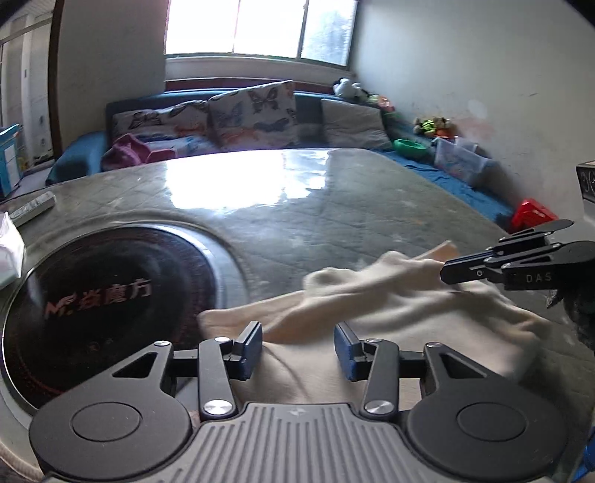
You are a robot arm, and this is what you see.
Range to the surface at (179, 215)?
Around 31.1 cm.
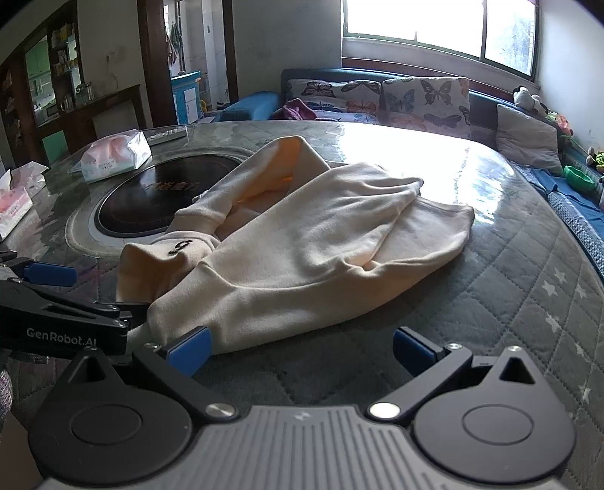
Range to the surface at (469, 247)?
Around 26.7 cm.
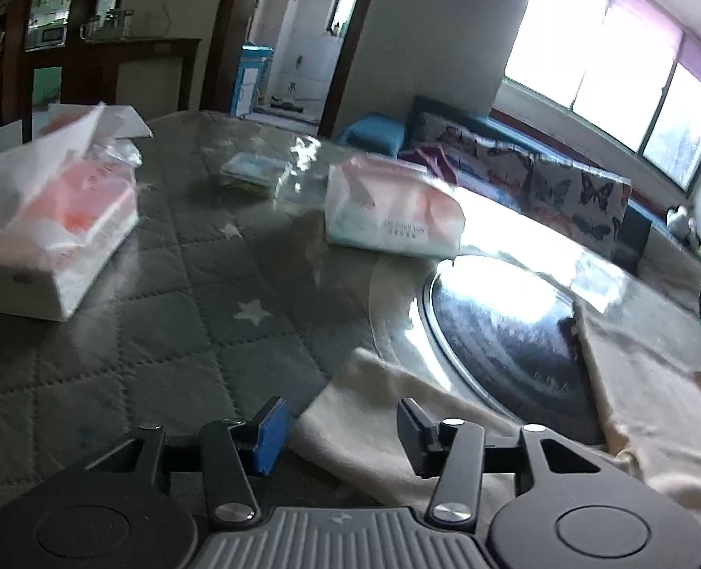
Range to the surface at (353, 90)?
Around 183.7 cm.
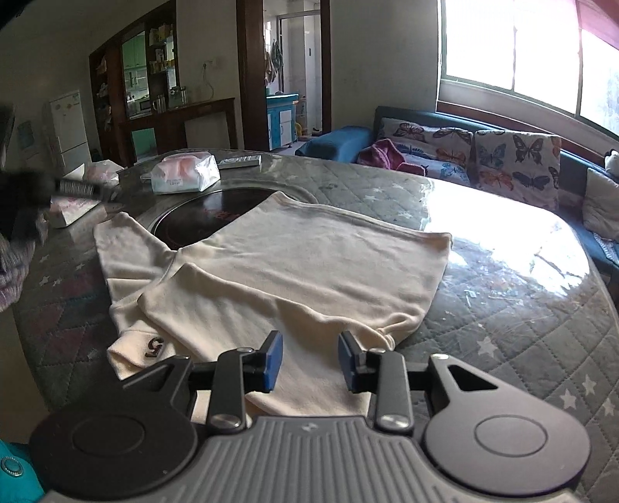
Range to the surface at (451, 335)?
Around 23.1 cm.
